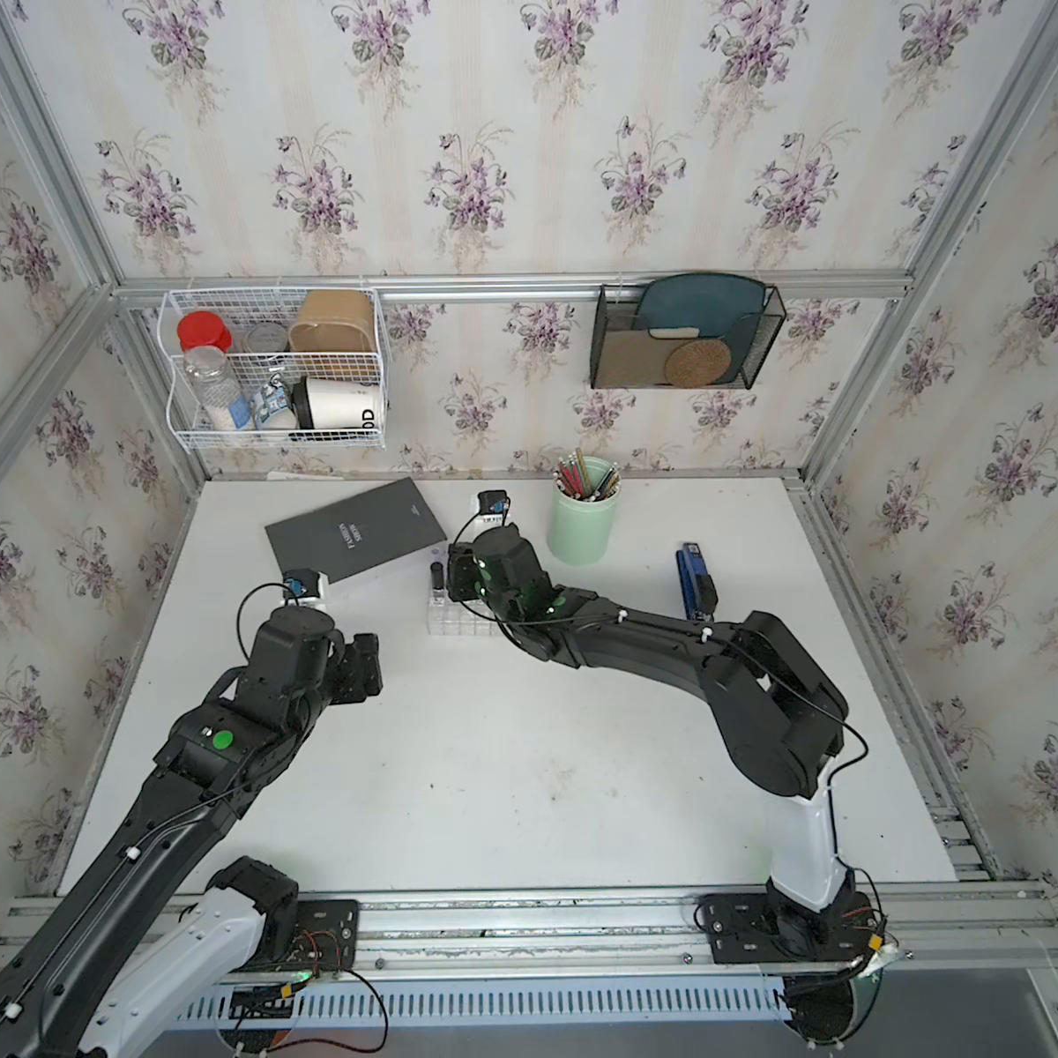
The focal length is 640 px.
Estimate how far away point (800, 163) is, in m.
0.87
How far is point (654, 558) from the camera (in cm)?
110.3
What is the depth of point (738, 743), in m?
0.53
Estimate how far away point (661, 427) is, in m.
1.21
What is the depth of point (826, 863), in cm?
60.4
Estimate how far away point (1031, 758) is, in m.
0.80
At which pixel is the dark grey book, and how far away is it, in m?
(286, 537), 1.096 m
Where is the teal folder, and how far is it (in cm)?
(711, 306), 94.4 cm
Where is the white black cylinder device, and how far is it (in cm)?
(318, 403), 94.1 cm
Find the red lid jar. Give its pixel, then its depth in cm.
(195, 328), 93.0 cm
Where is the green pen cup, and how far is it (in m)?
(587, 495), 0.981 m
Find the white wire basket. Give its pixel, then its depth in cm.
(291, 364), 94.5 cm
